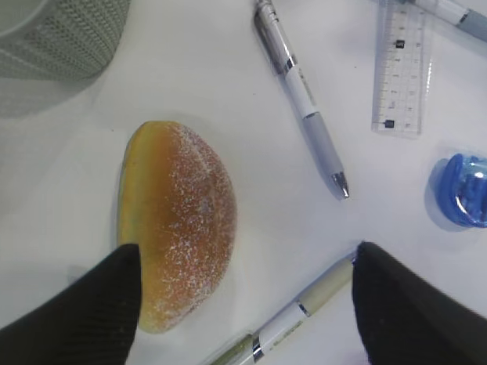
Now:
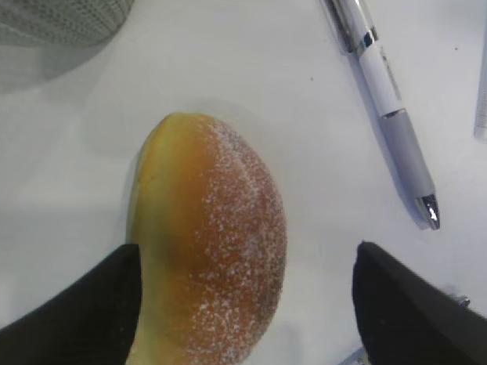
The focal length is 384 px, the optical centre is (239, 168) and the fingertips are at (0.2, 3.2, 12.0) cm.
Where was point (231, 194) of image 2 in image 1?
[189, 170]
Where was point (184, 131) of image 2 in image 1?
[156, 131]
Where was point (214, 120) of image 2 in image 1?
[179, 124]
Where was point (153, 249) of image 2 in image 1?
[136, 209]
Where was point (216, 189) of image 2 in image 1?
[178, 168]
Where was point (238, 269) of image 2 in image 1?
[194, 220]
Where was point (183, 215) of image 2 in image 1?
[156, 186]
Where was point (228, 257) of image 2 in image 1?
[187, 212]
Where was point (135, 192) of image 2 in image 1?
[123, 173]
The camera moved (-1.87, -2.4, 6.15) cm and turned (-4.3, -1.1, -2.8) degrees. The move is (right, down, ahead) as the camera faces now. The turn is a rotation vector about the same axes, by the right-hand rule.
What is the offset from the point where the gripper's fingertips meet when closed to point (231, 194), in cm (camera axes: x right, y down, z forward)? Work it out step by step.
Same point in image 1: (189, 170)
Lens distortion: small
With the camera's turn undone = (189, 170) rotated by (4.3, 1.1, 2.8) degrees = (197, 139)
Disparity in y = 139 − 194 = -55 px
Pixels from centre = 139 − 168 = -29 px
Depth = (focal length × move down − pixels from centre × move ahead) ÷ disparity = (384 × (-2.4) − (-29) × 6.15) ÷ (-55) = (-921.6 − (-178.35)) ÷ (-55) = -743.25 ÷ (-55) = 13.5 cm
Right of the camera = (x − centre x) × depth ÷ focal length = (231 − 239) × 13.5 ÷ 384 = -0.3 cm
Down from the camera = (y − centre y) × depth ÷ focal length = (194 − 168) × 13.5 ÷ 384 = 0.9 cm
From the fingertips = (right, down, depth) − fingertips = (-0.3, 0.9, 13.5) − (0.2, 3.2, 12.0) = (-0.5, -2.3, 1.5) cm
Would the fingertips close on that exact spot? no
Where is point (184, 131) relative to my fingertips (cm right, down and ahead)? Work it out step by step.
Same point in image 1: (156, 131)
Lens distortion: small
With the camera's turn undone = (156, 131) rotated by (4.3, 1.1, 2.8) degrees = (165, 98)
Disparity in y = 98 − 131 = -33 px
Pixels from centre = 98 − 168 = -70 px
Depth = (focal length × move down − pixels from centre × move ahead) ÷ disparity = (384 × (-2.4) − (-70) × 6.15) ÷ (-33) = (-921.6 − (-430.5)) ÷ (-33) = -491.1 ÷ (-33) = 14.9 cm
Right of the camera = (x − centre x) × depth ÷ focal length = (184 − 239) × 14.9 ÷ 384 = -2.1 cm
Down from the camera = (y − centre y) × depth ÷ focal length = (131 − 168) × 14.9 ÷ 384 = -1.4 cm
From the fingertips = (right, down, depth) − fingertips = (-2.1, -1.4, 14.9) − (0.2, 3.2, 12.0) = (-2.3, -4.6, 2.9) cm
Would the fingertips close on that exact spot? no
